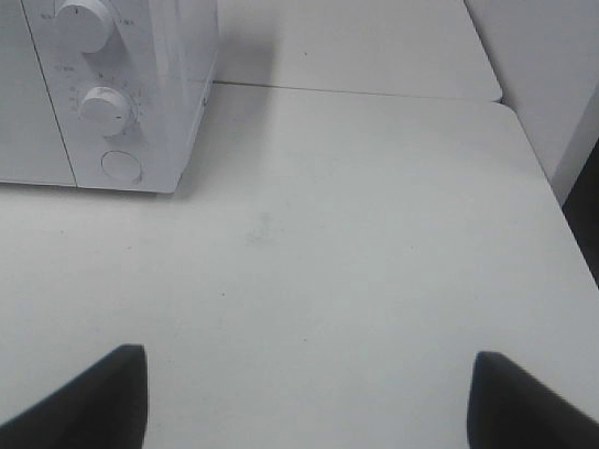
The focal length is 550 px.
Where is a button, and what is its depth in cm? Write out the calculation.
Pixel: (120, 165)
Opposite edges: (102, 159), (141, 172)
Size in the image = sqrt((141 - 102)**2 + (172 - 159)**2) = 41 px
Actual size ~ 3.6 cm
Depth = focal length * actual size / size in the image = 550 * 3.6 / 41 = 48.3 cm
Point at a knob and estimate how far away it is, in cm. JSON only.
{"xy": [86, 26], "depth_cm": 40.0}
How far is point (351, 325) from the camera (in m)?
0.445
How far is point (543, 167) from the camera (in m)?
0.619
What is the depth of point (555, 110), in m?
0.601
